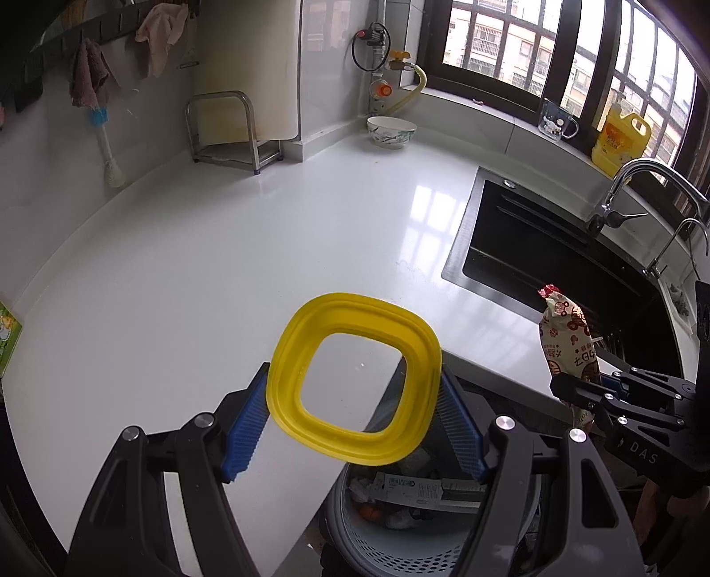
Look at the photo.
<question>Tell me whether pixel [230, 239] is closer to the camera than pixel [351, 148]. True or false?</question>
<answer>True</answer>
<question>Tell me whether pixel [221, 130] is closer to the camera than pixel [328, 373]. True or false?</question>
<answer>False</answer>
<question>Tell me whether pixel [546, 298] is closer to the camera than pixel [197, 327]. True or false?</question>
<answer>True</answer>
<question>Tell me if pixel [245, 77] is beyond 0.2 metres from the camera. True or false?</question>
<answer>True</answer>
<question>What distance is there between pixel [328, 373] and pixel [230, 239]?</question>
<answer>About 0.231 metres</answer>
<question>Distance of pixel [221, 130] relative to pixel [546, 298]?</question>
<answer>About 0.581 metres</answer>
